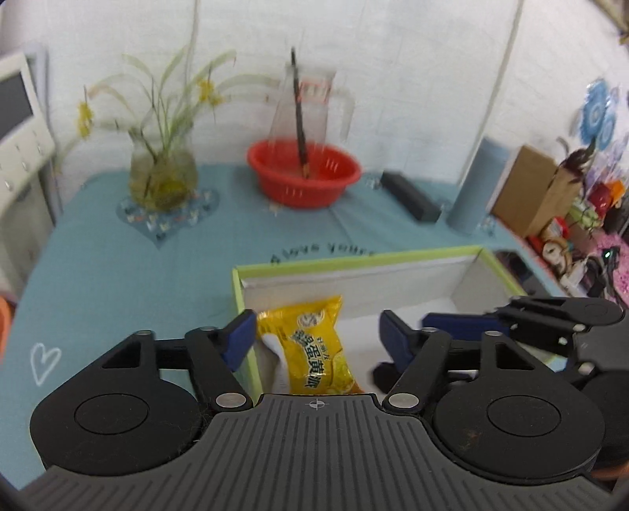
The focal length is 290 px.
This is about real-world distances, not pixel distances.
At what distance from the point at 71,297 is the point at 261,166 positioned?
12.26 inches

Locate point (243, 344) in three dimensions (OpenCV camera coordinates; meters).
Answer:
(-0.032, 0.042, 0.116)

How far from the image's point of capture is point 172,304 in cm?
27.6

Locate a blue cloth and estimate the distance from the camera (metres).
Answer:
[98, 275], 0.273 metres

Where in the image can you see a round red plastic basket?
(305, 177)

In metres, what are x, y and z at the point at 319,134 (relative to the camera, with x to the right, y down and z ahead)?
(-0.002, -0.185, 0.462)

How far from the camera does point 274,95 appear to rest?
461 millimetres

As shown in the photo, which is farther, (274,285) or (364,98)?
(364,98)

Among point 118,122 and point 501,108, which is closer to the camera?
point 118,122

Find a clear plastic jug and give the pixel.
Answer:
(311, 106)

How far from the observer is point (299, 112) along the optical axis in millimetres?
424

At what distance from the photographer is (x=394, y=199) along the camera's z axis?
1.822ft

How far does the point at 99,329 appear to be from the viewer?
0.738 feet

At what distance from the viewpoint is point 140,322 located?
0.813ft

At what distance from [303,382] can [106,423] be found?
0.172 m

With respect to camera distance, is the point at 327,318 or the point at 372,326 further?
the point at 372,326

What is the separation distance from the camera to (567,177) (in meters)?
0.608

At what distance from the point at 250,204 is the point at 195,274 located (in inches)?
6.51

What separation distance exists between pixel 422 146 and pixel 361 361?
0.532m

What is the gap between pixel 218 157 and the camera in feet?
1.686
